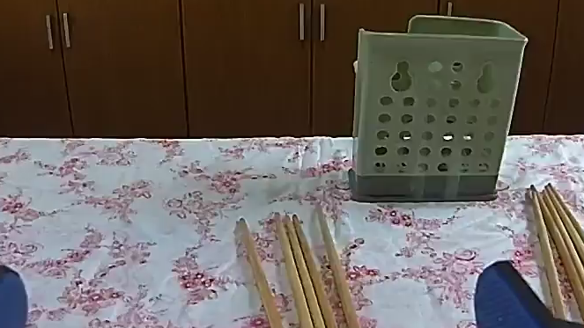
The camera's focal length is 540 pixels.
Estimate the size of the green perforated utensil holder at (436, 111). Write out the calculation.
True size ≈ 14.6 cm
Edges: (432, 201), (443, 16)
Size in pixels = √((443 − 432)² + (201 − 16)²) = 185 px
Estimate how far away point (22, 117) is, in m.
1.554
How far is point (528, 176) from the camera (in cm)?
43.5
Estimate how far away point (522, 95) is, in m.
1.487
